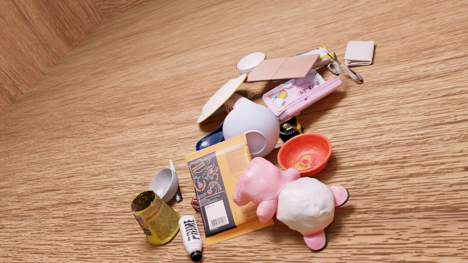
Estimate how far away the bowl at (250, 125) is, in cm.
84.6
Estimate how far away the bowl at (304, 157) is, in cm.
79.7
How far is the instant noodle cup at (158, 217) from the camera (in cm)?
81.5
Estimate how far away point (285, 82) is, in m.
1.040
